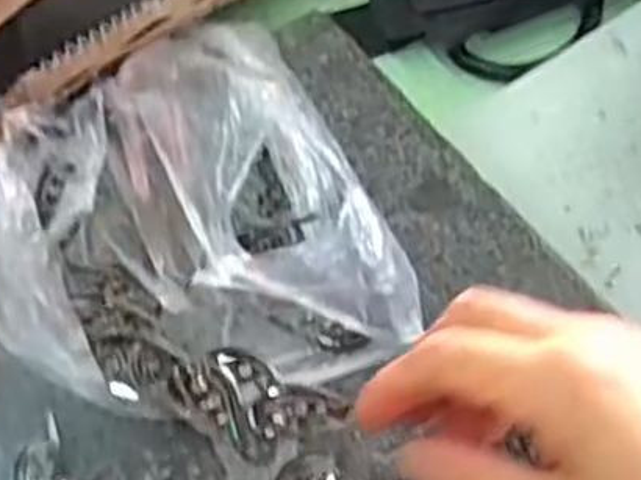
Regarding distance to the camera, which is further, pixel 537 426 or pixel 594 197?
pixel 594 197

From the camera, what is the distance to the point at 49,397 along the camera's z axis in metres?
0.388

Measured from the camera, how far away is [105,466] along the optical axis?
38.0cm

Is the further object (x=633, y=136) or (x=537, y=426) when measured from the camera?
(x=633, y=136)

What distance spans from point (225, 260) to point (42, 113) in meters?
0.112

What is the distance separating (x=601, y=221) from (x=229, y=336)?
152 millimetres

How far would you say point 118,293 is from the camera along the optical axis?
411mm

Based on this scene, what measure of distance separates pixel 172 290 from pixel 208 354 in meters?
0.031

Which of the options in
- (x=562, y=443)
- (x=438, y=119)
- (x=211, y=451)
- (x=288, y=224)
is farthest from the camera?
(x=438, y=119)

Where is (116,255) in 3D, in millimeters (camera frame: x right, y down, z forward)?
(-77, 6, 420)

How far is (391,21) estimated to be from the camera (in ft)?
1.633

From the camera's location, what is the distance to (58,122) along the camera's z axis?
1.460 feet

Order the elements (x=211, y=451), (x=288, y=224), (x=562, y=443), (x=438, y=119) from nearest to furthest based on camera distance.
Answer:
1. (x=562, y=443)
2. (x=211, y=451)
3. (x=288, y=224)
4. (x=438, y=119)

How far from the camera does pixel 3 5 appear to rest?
1.484ft

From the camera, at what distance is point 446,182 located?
43.9 cm

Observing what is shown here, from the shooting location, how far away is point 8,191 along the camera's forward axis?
1.322ft

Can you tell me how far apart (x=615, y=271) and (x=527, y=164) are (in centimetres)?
5.7

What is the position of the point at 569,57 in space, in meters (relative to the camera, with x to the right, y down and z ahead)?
(0.107, -0.078, 0.475)

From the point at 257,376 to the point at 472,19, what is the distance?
199 millimetres

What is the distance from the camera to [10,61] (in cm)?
45.4

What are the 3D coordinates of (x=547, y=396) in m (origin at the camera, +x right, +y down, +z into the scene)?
(0.062, 0.043, 0.303)

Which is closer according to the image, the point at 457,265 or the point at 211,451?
the point at 211,451
